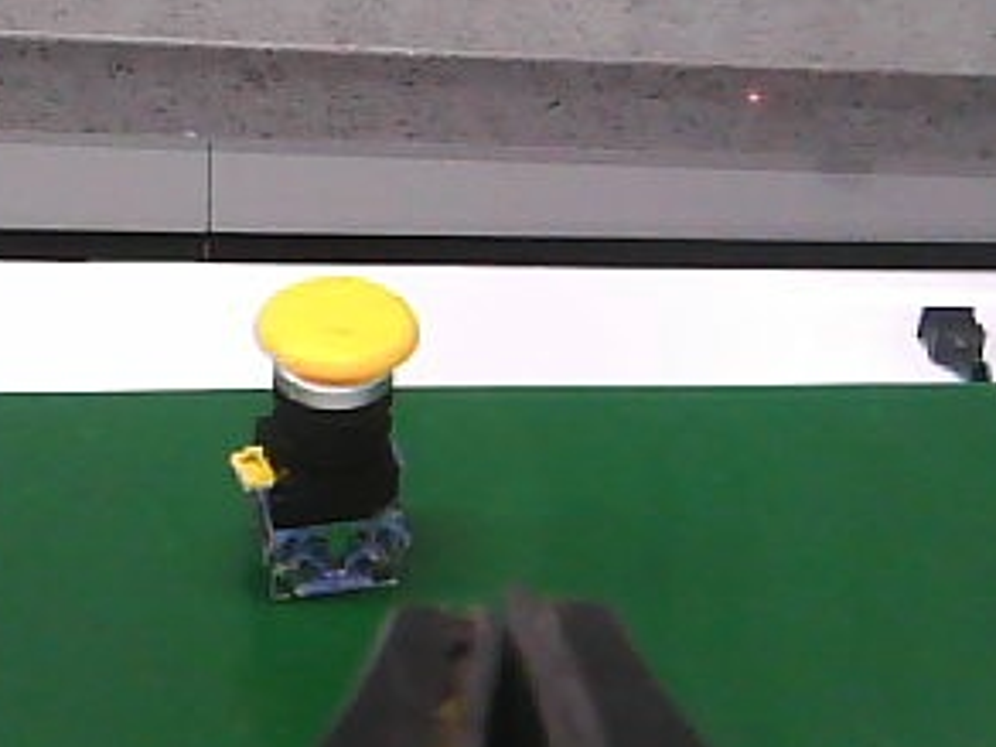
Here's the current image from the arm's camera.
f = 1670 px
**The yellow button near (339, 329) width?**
37 mm

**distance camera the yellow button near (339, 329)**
388 mm

